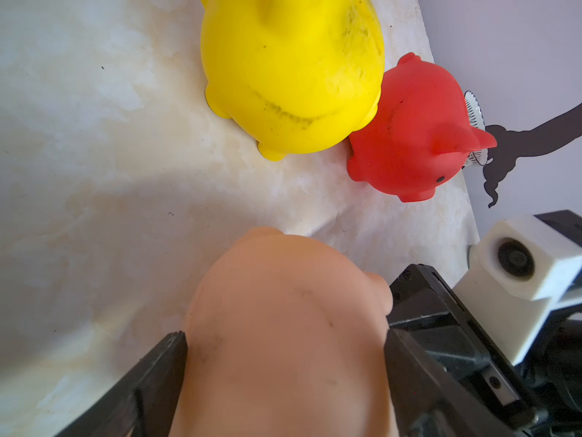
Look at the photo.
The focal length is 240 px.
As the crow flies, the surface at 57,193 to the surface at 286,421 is 0.138 m.
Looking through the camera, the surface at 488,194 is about 0.582 m away.
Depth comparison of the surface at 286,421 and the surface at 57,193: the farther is the surface at 57,193.
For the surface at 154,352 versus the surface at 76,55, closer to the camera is the surface at 154,352.
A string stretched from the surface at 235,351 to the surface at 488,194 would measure 0.694 m.
